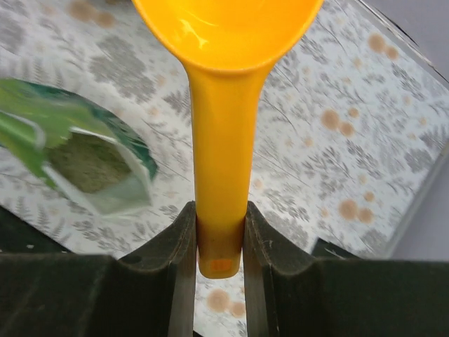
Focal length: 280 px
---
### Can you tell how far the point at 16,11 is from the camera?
45.4 centimeters

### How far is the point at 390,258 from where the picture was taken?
56.0 centimeters

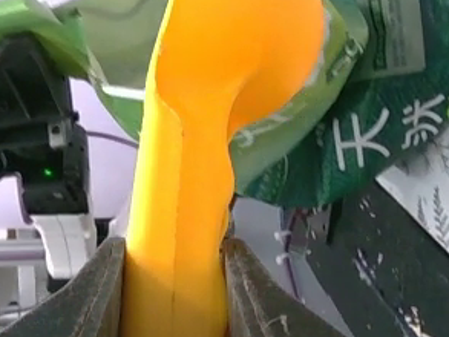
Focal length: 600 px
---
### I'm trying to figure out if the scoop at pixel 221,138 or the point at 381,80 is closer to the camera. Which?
the scoop at pixel 221,138

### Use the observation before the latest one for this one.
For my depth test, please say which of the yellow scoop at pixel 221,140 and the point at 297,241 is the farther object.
the point at 297,241

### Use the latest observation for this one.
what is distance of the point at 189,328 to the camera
11.7 centimeters

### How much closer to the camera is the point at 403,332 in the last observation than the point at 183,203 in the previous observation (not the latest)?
10.3 centimeters

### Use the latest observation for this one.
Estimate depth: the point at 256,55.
15.0 centimeters

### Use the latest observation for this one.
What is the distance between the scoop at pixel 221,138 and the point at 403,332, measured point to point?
29.0 centimeters

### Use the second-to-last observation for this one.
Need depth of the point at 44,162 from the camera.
23.5 centimeters

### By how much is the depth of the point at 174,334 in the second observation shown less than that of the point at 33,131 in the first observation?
7.7 centimeters

